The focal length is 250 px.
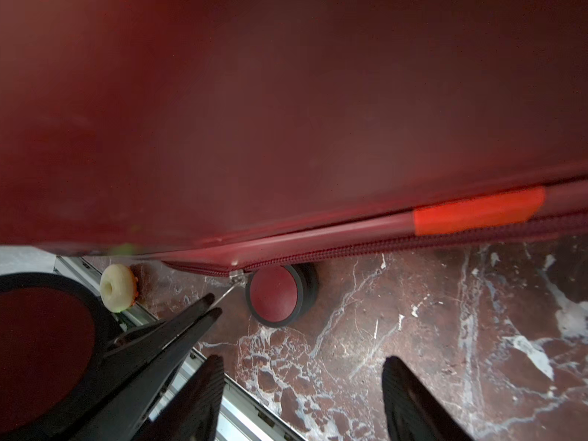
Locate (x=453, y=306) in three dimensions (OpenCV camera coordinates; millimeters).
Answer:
(121, 61, 185)

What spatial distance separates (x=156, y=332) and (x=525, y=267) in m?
0.23

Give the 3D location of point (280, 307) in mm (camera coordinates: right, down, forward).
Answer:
(-12, 72, 221)

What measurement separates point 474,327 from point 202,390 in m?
0.19

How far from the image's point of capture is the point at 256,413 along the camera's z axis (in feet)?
0.89

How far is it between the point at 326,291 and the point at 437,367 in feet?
0.34

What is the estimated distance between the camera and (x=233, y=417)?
11.26 inches

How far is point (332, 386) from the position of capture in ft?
0.75

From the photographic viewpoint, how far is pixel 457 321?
0.18 metres

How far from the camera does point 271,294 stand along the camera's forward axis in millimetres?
225

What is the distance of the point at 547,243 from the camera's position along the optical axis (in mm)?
160

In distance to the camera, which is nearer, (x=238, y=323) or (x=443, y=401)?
(x=443, y=401)

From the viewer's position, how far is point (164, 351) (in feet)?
0.42

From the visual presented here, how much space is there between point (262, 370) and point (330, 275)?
0.419 feet

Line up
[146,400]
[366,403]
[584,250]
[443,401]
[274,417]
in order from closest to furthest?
1. [146,400]
2. [584,250]
3. [443,401]
4. [366,403]
5. [274,417]

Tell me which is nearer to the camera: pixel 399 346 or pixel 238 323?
pixel 399 346

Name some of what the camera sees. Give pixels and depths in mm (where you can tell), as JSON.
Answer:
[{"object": "suitcase", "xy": [300, 94]}, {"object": "wheel", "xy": [275, 292], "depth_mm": 223}]

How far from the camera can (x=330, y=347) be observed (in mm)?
232
